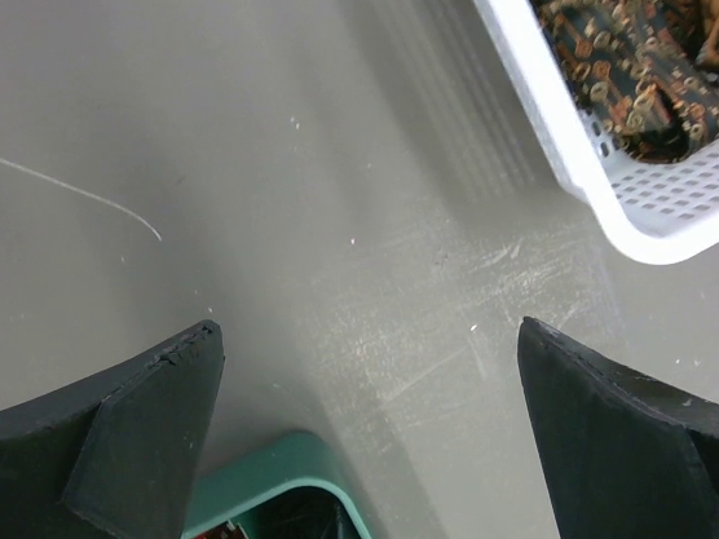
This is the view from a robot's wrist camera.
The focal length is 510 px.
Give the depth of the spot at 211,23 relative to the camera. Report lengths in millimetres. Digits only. 315
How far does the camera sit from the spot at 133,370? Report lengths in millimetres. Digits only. 104
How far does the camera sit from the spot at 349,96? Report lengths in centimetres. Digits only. 33.1
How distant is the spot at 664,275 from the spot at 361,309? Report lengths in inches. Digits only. 9.1
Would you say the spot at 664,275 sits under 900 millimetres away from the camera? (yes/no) Yes.
